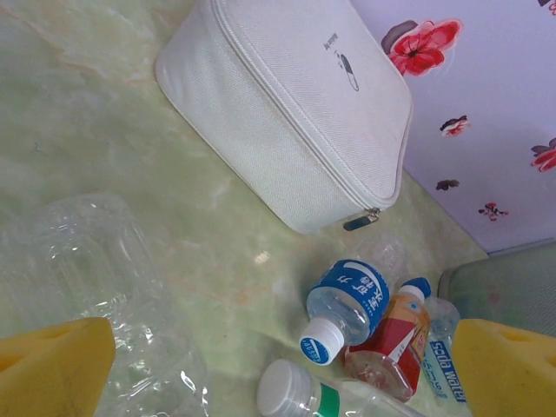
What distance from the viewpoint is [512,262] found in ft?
1.57

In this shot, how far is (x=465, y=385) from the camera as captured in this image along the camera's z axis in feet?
0.30

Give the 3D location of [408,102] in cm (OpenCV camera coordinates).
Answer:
(16.4, -13.3, 42.7)

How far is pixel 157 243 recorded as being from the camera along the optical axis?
9.31 inches

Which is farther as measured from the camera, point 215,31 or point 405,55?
point 405,55

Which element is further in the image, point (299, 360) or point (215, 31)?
point (299, 360)

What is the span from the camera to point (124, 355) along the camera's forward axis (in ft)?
0.49

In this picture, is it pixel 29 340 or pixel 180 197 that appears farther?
pixel 180 197

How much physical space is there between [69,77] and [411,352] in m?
0.35

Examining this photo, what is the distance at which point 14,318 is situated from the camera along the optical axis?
0.560ft

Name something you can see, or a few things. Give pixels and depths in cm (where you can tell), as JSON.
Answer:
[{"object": "crushed clear bottle", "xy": [95, 261]}, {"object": "blue-labelled bottle", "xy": [352, 300], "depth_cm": 27.4}, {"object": "white-capped clear bottle", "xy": [295, 391]}]

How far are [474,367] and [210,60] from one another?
9.41 inches

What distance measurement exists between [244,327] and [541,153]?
1.934 feet

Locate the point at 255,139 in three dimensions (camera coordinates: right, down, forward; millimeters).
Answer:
(-18, -55, 274)

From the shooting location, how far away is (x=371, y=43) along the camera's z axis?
16.11 inches

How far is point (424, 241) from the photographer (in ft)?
1.81

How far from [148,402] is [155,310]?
0.131ft

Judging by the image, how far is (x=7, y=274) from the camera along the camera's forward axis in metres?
0.15
